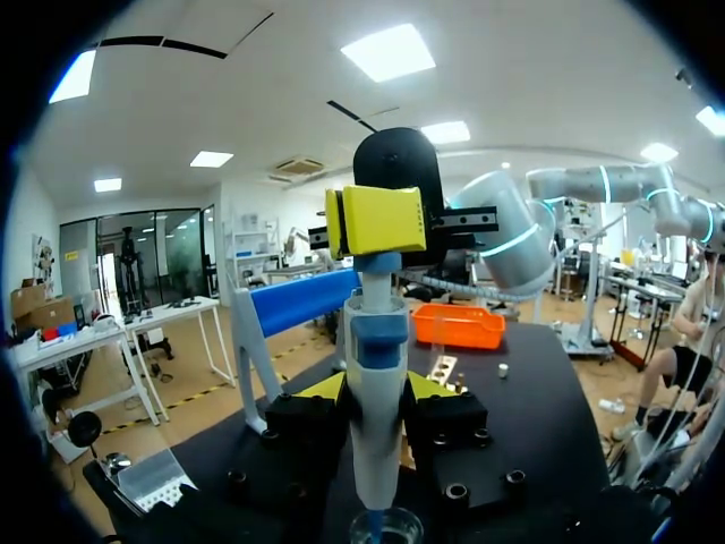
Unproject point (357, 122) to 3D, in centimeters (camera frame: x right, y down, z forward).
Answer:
(-21.5, -201.6, 253.1)

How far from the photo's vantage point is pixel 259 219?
4.700 meters

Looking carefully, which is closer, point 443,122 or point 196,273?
point 443,122

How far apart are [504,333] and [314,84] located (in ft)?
7.954

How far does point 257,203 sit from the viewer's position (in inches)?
182.00

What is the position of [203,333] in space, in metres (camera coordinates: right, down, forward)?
(-1.572, 0.461, 1.771)

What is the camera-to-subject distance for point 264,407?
1.396 feet

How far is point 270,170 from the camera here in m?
3.916

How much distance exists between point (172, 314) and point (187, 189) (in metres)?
4.317

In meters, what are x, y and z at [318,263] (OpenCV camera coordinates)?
(-0.886, -0.320, 3.765)

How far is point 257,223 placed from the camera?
14.582 feet

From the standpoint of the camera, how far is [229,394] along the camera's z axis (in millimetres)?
1526

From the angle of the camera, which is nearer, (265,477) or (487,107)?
(265,477)

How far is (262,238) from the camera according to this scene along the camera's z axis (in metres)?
4.715

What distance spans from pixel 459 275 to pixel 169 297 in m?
5.881

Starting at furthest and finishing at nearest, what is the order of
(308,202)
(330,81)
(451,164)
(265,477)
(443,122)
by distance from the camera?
(308,202)
(451,164)
(443,122)
(330,81)
(265,477)

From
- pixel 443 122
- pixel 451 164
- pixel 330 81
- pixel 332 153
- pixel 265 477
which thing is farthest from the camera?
pixel 451 164

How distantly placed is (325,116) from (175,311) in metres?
2.532

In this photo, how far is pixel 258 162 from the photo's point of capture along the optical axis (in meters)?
3.396

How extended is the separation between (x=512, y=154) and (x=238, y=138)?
4.148 m

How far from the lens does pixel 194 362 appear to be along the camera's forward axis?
6.436 feet

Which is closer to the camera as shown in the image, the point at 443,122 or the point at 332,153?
the point at 443,122

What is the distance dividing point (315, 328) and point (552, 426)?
3037mm
